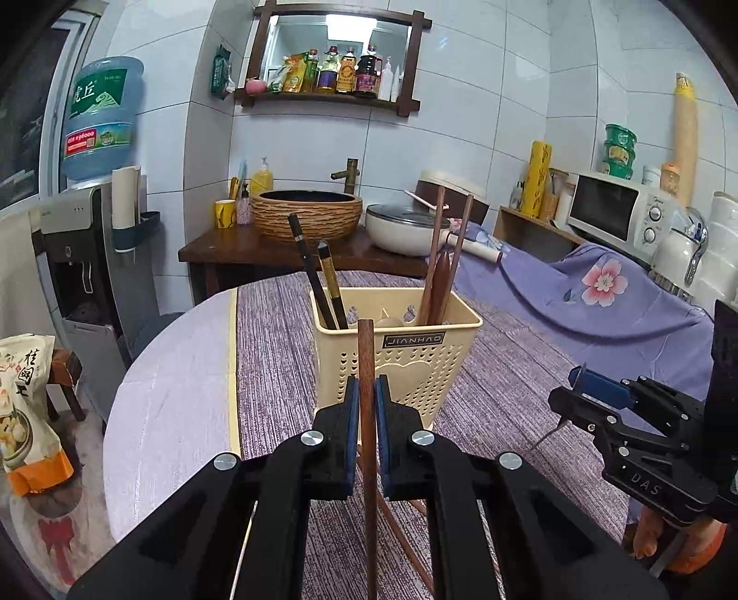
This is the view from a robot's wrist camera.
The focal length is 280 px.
Less than 50 in between the lens and the surface at (271, 251)? Yes or no? -> Yes
Distance of the surface at (374, 171) from the lens, in inches? -> 43.3 in
Compute the depth difference, the surface at (360, 258) minus the surface at (313, 447). Measure in inches. -> 28.6 in
Tell me the distance between the camera and the surface at (240, 116). Measure in inches. -> 35.4 in
Camera distance of the surface at (160, 394), in inches? -> 10.9 in
In this picture, how far from the camera is the surface at (163, 225), in inches? -> 28.5 in
